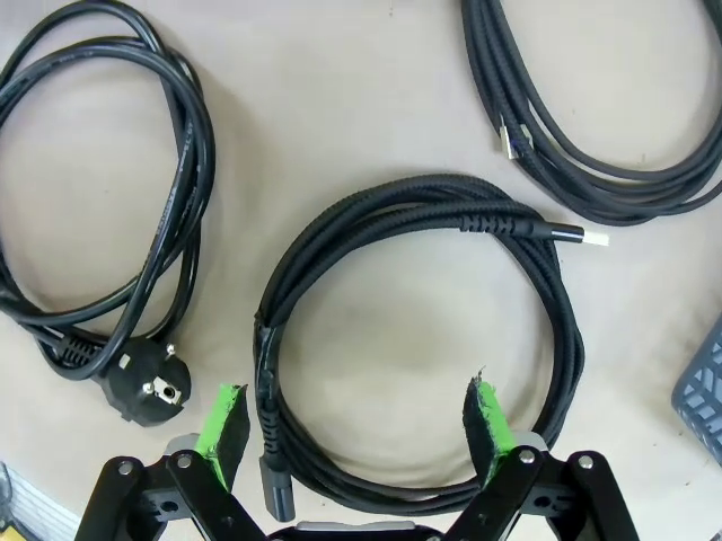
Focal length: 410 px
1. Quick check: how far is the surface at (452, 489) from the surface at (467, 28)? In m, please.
Approx. 0.217m
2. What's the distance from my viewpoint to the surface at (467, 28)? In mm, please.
Approx. 130mm
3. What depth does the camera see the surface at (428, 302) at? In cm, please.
Approx. 16.9cm
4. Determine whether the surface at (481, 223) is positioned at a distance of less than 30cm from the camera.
Yes
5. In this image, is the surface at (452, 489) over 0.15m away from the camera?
Yes
